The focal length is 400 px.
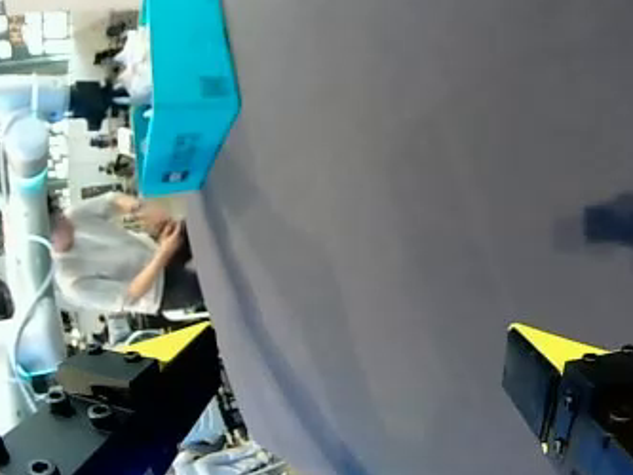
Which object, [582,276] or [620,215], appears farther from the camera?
[582,276]

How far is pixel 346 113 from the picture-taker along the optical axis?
36.8cm

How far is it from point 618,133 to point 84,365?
0.24 metres

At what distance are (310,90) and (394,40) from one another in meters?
0.14

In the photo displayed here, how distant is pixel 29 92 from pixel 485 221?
0.85m

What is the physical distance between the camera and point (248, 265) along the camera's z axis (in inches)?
27.17

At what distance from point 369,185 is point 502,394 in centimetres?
21.5

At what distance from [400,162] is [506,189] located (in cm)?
10.4

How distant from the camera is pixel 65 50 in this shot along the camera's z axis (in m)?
5.50

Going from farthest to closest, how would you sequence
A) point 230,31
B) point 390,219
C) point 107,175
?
point 107,175 → point 230,31 → point 390,219

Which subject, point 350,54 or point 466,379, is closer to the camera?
point 466,379

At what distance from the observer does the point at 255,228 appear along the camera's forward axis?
0.62 meters

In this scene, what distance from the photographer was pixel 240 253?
717 millimetres

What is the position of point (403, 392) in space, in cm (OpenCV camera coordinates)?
(8.3, 15.8, 37.5)

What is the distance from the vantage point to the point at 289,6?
425 millimetres

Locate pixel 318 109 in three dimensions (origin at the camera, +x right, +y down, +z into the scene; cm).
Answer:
(0.1, -13.6, 40.9)

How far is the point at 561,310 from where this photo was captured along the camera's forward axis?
215mm

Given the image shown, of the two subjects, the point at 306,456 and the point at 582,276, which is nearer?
the point at 582,276

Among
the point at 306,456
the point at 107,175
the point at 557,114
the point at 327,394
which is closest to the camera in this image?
the point at 557,114

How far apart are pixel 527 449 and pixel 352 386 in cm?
24.0

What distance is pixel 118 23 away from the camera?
5767 mm

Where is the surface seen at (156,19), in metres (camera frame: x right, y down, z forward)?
(-0.284, -0.356, 0.569)

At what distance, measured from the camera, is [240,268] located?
28.83 inches
